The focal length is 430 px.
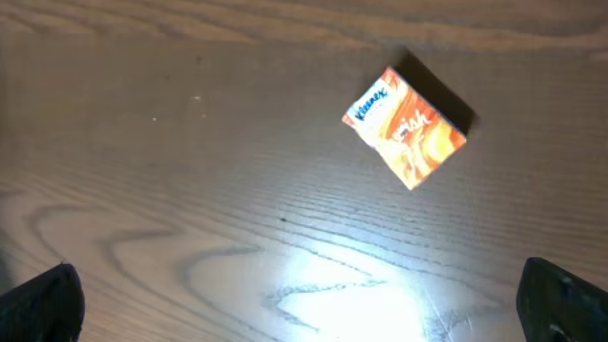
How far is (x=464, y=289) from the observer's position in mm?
327

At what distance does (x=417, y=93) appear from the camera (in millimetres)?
290

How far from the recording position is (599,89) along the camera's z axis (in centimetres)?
28.0

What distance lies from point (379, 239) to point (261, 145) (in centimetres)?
12.5

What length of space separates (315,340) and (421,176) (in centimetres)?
17.5

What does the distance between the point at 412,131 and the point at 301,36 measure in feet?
0.407

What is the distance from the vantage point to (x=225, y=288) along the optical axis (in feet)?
1.320

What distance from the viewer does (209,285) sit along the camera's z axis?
408 mm

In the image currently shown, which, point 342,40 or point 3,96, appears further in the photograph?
point 3,96

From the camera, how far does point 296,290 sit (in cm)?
37.7

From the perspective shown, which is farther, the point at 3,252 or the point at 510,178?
the point at 3,252

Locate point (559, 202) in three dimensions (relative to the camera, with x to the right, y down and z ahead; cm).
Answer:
(17.4, 2.1, 29.8)

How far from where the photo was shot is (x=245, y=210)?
38.4 centimetres

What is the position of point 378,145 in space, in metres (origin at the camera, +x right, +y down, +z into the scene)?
(0.052, -0.019, 0.303)

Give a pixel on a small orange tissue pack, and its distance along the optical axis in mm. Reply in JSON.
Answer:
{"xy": [405, 127], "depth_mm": 293}

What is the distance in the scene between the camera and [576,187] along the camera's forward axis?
0.960 ft

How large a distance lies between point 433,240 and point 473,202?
0.041m

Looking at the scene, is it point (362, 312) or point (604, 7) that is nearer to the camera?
point (604, 7)
